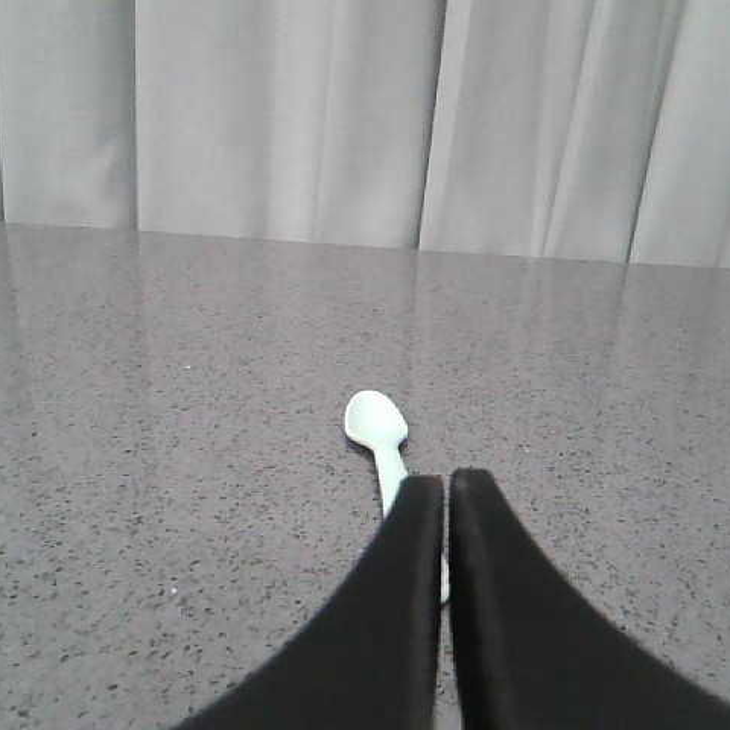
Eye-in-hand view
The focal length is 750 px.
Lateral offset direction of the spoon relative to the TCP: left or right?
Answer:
Confirmed: left.
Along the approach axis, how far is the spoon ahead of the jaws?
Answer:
The spoon: 23.9 centimetres.
